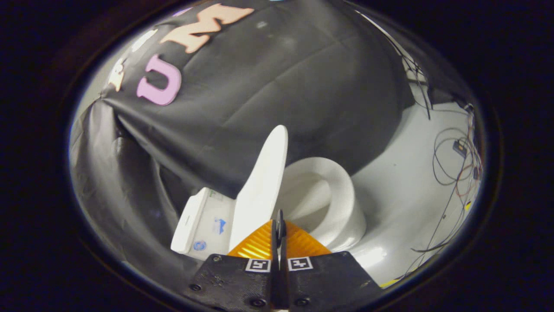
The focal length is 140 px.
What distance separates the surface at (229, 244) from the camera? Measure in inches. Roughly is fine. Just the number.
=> 14
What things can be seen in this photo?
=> There is a white toilet with its lid up, large letters on a dark sheet, some loose cables, and part of a gripper.
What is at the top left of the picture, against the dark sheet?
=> Large letters are there, including a purple U and a pale orange M.
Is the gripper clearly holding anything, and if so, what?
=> No, the gripper doesn't appear to be holding anything.
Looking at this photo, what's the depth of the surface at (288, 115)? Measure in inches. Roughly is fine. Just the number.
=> 17
